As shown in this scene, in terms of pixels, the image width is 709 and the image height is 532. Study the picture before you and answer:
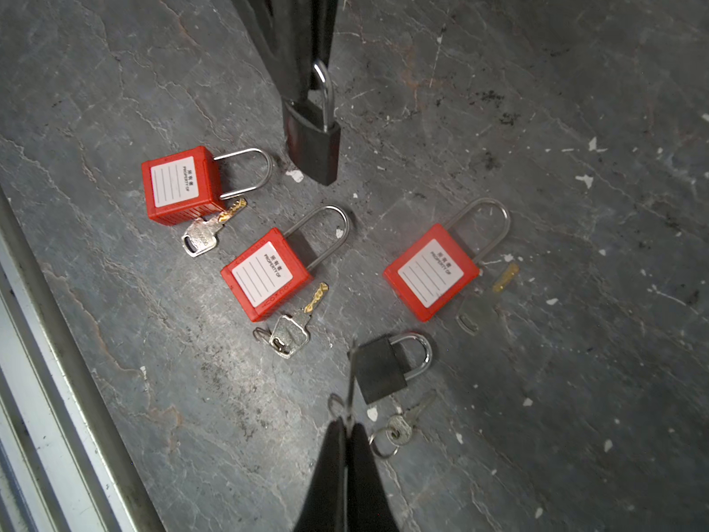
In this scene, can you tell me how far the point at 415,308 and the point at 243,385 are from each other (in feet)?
0.402

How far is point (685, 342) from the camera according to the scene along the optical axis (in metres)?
0.191

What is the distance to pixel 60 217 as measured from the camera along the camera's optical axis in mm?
217

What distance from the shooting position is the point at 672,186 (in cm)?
20.3

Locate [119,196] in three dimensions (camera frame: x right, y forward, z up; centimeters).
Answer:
(-17.4, 21.7, 4.8)

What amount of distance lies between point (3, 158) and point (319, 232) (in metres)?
0.256

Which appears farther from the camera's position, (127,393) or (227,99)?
(227,99)

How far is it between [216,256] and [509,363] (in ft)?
0.680

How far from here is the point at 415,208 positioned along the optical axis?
208mm

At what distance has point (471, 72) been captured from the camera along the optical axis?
218 millimetres

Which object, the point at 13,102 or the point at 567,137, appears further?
the point at 13,102

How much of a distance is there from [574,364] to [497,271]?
0.232 feet

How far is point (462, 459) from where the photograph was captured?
18.7cm

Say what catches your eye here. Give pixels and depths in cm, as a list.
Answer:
- small ringed key (399,428): 18.9 cm
- thin silver key (350,382): 19.5 cm
- small black padlock (312,143): 13.1 cm
- dark grey stone floor (584,368): 19.1 cm

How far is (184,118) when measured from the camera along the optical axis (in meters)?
0.223

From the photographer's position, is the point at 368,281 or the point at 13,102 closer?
the point at 368,281

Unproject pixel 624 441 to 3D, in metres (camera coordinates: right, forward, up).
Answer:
(0.164, 0.186, -0.099)

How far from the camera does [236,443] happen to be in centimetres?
19.3
